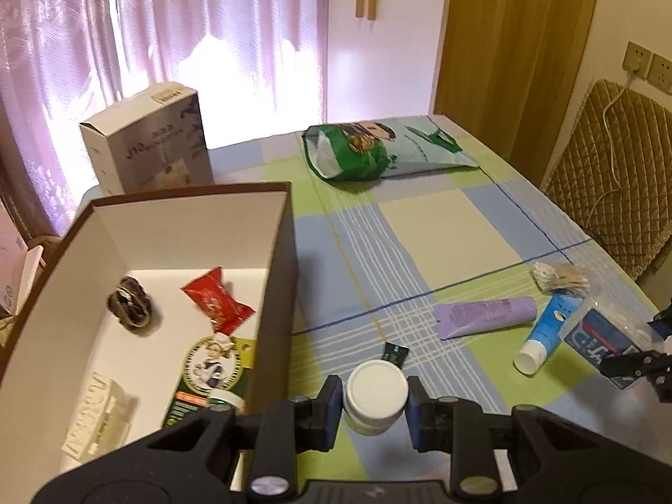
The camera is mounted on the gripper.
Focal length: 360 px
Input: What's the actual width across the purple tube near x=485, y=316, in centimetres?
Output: Close to 3.4 centimetres.
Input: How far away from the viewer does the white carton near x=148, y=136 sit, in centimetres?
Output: Estimated at 32.0 centimetres.
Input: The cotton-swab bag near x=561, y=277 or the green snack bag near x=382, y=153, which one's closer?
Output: The cotton-swab bag is closest.
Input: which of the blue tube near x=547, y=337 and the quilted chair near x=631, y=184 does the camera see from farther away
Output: The quilted chair, by depth.
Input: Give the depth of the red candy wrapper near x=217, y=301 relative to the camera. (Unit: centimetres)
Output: The camera is 33.3 centimetres from the red candy wrapper near x=217, y=301.
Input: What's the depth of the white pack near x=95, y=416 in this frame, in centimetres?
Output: Depth: 22.4 centimetres.
